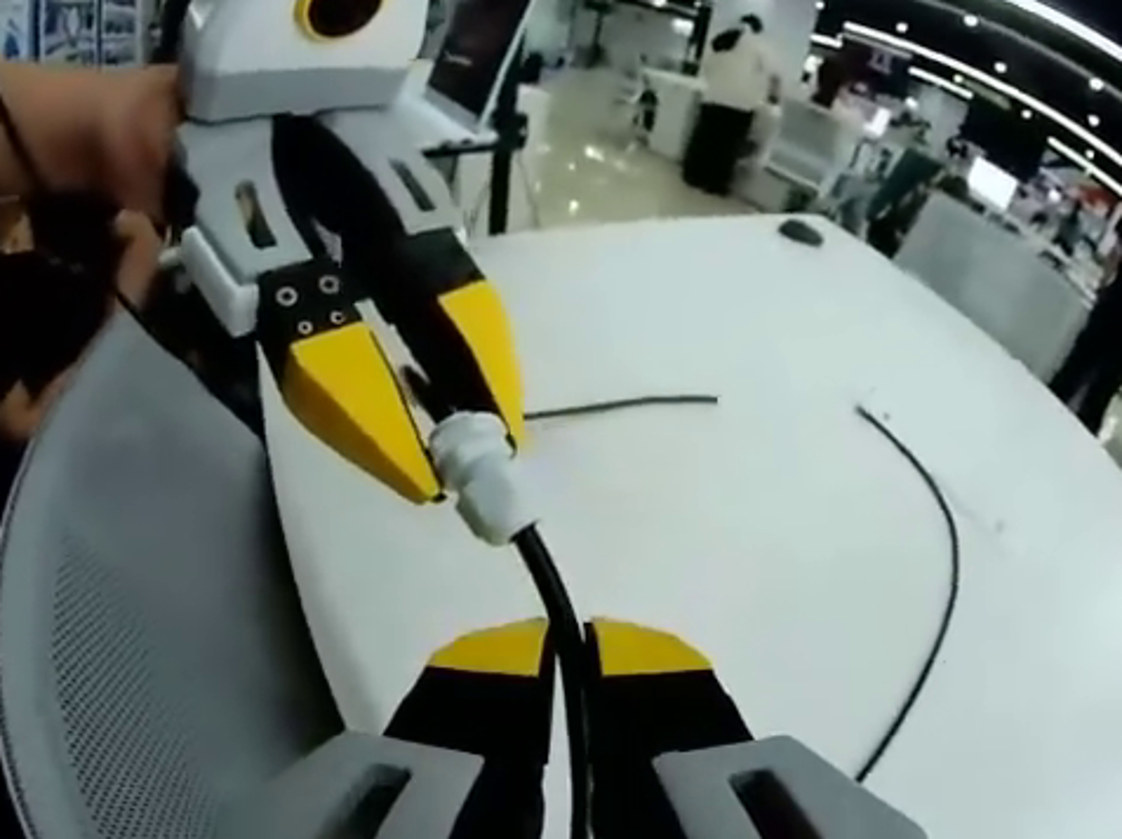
Operator: Can I get the width of the gland? (in centimetres) Digits only.
Robot: 1.8
Operator: How long is the gland, as best you can tell? (in centimetres) Digits only.
Robot: 3.4
Operator: What is the depth value of the gland? (in centimetres) Digits only.
Robot: 11.5
